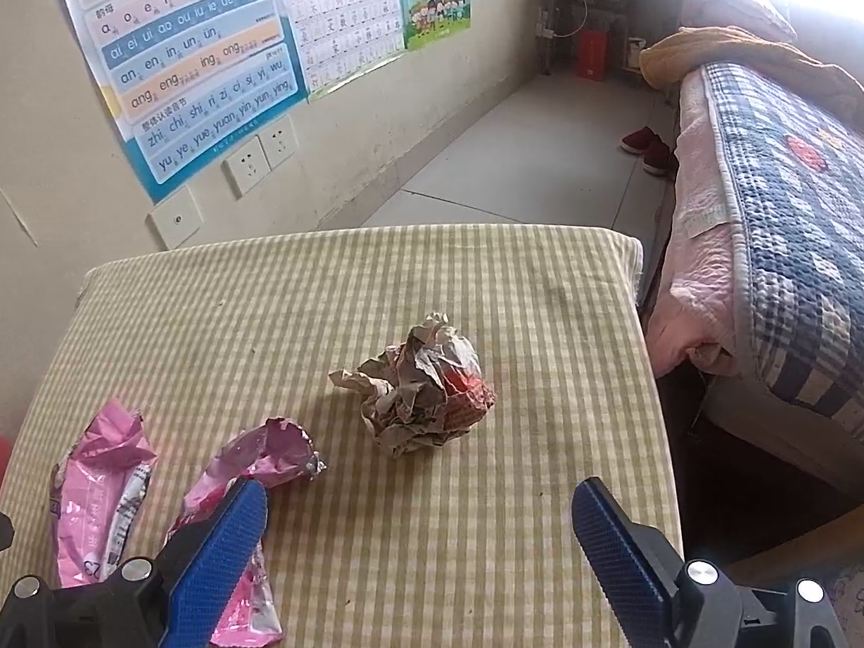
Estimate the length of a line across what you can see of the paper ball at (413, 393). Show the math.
Actual size ≈ 7.1 cm
Endpoints: (365, 422), (478, 356)
Apparent size = sqrt((478 - 365)^2 + (422 - 356)^2) = 131 px
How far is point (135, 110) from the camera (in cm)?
45.9
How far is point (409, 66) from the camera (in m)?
0.967
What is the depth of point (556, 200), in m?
1.107
